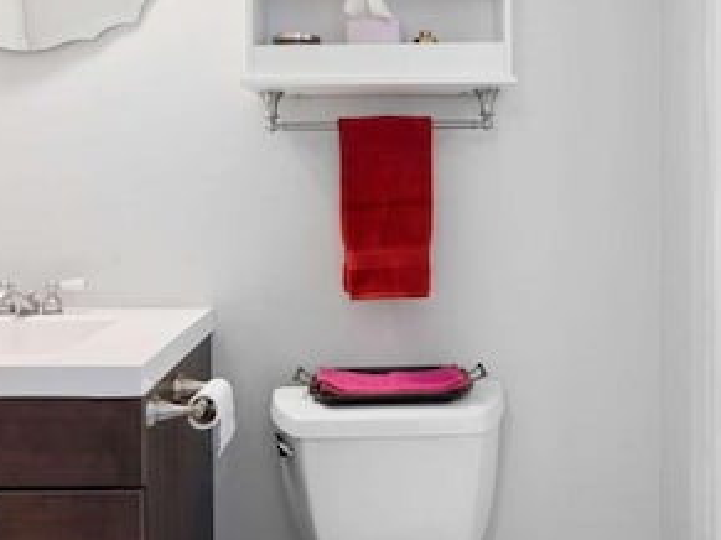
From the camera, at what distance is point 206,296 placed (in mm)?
2045

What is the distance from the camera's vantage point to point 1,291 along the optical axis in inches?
77.5

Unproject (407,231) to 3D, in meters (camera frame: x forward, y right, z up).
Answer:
(1.92, 0.10, 0.08)

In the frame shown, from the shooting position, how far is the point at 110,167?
201 centimetres

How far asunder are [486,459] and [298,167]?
0.72 meters

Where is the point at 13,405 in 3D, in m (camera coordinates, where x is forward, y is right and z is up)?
(1.41, -0.51, -0.20)

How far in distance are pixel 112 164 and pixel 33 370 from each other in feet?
2.39

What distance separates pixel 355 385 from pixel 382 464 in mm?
165

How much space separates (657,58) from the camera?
198 centimetres

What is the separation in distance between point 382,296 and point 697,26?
32.3 inches

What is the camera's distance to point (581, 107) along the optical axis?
6.55ft

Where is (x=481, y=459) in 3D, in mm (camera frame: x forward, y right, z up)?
(1836, 237, -364)

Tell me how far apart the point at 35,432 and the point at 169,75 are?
885 millimetres

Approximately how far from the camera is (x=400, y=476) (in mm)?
1816

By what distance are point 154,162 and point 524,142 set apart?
807mm

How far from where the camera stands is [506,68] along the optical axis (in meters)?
1.81

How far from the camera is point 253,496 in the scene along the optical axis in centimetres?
209

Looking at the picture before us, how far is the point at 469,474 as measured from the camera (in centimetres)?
183
